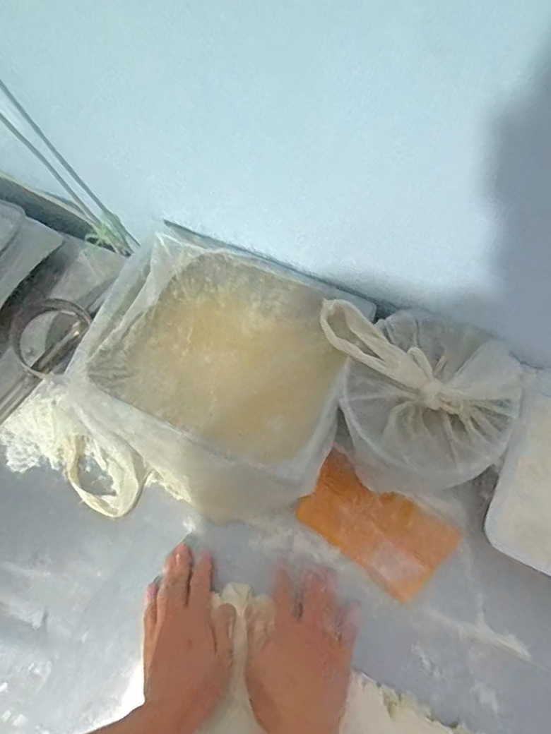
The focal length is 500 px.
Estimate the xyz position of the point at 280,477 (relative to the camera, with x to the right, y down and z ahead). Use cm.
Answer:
(0.6, 11.8, 53.6)

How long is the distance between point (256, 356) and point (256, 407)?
0.071 m

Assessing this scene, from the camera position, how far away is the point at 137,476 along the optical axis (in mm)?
644

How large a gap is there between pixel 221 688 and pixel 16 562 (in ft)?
0.981

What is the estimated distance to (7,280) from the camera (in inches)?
26.73

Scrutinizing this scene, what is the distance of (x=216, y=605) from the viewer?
1.799 ft

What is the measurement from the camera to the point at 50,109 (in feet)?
2.109

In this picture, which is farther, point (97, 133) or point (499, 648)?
point (97, 133)

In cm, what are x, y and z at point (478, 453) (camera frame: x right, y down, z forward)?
(21.6, 9.2, 53.2)

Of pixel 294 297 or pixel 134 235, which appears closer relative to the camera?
pixel 294 297

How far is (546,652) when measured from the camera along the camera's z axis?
0.565 m

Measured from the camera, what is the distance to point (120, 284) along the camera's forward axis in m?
0.652

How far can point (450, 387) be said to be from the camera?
55.8 cm

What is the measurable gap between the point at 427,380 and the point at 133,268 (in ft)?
1.302

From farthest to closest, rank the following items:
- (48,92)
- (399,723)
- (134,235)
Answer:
1. (134,235)
2. (48,92)
3. (399,723)

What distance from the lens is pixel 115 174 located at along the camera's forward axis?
72.0cm

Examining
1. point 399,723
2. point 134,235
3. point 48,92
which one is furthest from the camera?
point 134,235

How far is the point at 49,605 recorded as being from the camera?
0.590 m

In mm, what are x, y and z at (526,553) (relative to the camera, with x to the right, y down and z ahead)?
(281, 209, 559)

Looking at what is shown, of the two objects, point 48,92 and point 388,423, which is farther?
point 48,92

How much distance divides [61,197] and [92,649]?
0.582 metres

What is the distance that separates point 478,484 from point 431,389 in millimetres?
151

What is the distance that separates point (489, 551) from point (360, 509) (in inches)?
6.26
